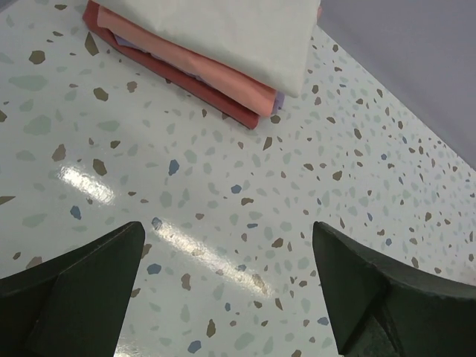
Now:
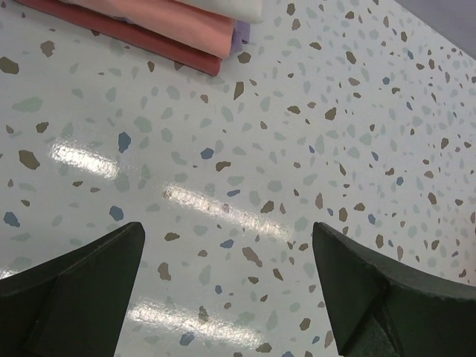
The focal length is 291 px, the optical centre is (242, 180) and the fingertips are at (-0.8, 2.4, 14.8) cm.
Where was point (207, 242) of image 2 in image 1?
[225, 263]
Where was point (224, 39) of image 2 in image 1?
[268, 104]
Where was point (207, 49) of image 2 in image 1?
[254, 109]
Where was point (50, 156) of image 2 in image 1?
[116, 168]
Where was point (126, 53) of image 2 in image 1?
[187, 99]
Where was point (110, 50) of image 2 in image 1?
[176, 95]
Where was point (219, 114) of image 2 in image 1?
[249, 160]
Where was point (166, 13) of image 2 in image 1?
[230, 78]
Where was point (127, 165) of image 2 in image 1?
[172, 186]
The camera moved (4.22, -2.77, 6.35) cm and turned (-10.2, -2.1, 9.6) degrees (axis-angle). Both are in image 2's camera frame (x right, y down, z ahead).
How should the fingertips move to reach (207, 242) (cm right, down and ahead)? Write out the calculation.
Match in image 1: (225, 263)
Lens distortion: small
With the camera's turn undone = (225, 263) rotated by (10.2, 2.1, -9.6) degrees = (245, 210)
Shift in x = 245 - 207 = 38 px
Pixels from centre = 245 - 242 = 3 px
Depth = (focal length * move right - pixels from centre * move ahead) / shift = (291 * 4.22 - 3 * 6.35) / 38 = (1228.02 - 19.05) / 38 = 1208.97 / 38 = 31.8 cm
Right of the camera = (x - centre x) * depth / focal length = (207 - 242) * 31.8 / 291 = -3.8 cm
Down from the camera = (y - centre y) * depth / focal length = (242 - 180) * 31.8 / 291 = 6.8 cm
Offset = (right, down, depth) - fingertips = (-3.8, 6.8, 31.8) - (-0.8, 2.4, 14.8) = (-3.0, 4.4, 17.0) cm
Between the fingers? no
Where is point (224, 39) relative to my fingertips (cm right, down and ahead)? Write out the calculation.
Match in image 1: (268, 104)
Lens distortion: small
With the camera's turn undone = (268, 104) rotated by (10.2, 2.1, -9.6) degrees = (262, 41)
Shift in x = 262 - 224 = 38 px
Pixels from centre = 262 - 242 = 20 px
Depth = (focal length * move right - pixels from centre * move ahead) / shift = (291 * 4.22 - 20 * 6.35) / 38 = (1228.02 - 127) / 38 = 1101.02 / 38 = 29.0 cm
Right of the camera = (x - centre x) * depth / focal length = (224 - 242) * 29.0 / 291 = -1.8 cm
Down from the camera = (y - centre y) * depth / focal length = (39 - 180) * 29.0 / 291 = -14.1 cm
Offset = (right, down, depth) - fingertips = (-1.8, -14.1, 29.0) - (-0.8, 2.4, 14.8) = (-1.0, -16.5, 14.2) cm
Between the fingers? no
